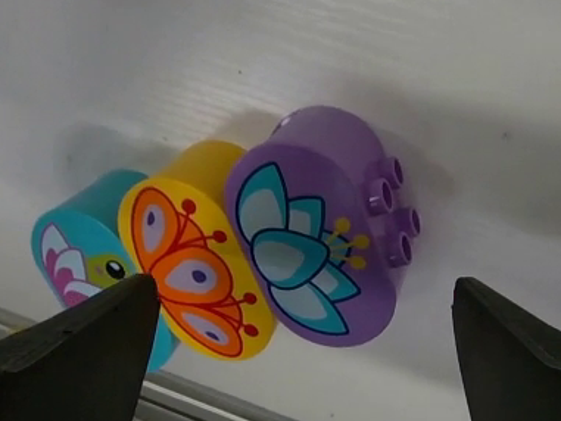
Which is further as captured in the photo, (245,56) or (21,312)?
(21,312)

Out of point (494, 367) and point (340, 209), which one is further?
point (340, 209)

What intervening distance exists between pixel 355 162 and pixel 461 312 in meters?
0.046

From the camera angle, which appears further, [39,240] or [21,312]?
[21,312]

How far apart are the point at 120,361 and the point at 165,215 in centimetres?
5.1

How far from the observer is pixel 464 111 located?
153 millimetres

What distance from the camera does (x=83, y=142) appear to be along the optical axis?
205 mm

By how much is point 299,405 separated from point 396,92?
0.131 metres

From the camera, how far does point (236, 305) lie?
17.1 cm

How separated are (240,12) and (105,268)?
8.8cm

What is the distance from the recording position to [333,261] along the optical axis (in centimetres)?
15.2

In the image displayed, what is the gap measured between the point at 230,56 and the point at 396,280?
80 millimetres

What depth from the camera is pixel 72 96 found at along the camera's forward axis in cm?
19.7

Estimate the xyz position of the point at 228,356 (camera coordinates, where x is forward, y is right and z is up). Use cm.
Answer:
(18.2, -1.6, -4.6)

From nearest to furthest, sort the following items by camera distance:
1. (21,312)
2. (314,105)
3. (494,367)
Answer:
(494,367)
(314,105)
(21,312)

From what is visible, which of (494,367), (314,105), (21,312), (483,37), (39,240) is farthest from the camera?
(21,312)

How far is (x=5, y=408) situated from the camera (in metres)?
0.082

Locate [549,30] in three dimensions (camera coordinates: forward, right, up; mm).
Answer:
(136, 66, 44)

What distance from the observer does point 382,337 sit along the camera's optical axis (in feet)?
0.645

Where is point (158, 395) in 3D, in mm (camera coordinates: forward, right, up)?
(254, -53, -80)

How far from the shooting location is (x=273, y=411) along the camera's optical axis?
23.3 centimetres

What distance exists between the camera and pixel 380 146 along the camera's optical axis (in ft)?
0.537

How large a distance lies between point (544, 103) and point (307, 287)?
79 millimetres
